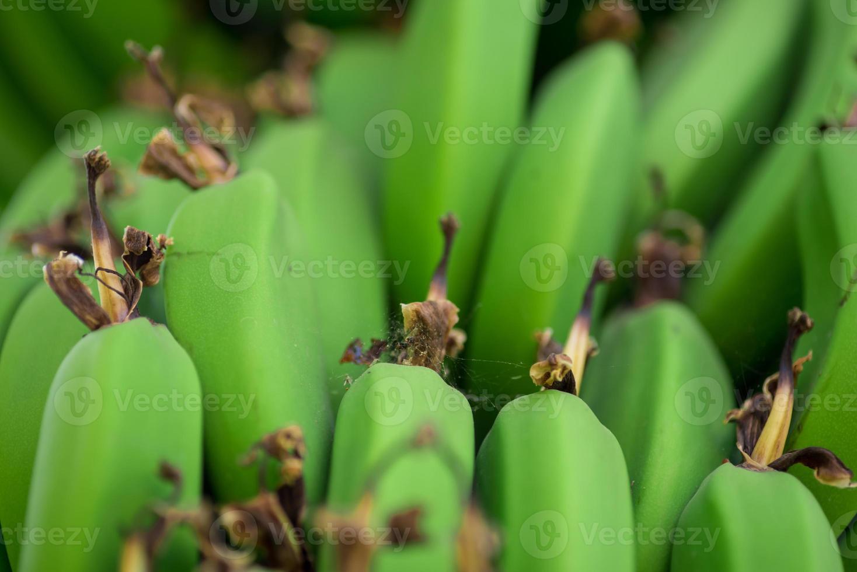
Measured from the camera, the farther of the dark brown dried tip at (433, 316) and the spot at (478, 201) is the spot at (478, 201).
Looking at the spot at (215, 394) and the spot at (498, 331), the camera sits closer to the spot at (215, 394).
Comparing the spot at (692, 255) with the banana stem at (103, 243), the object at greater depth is the spot at (692, 255).
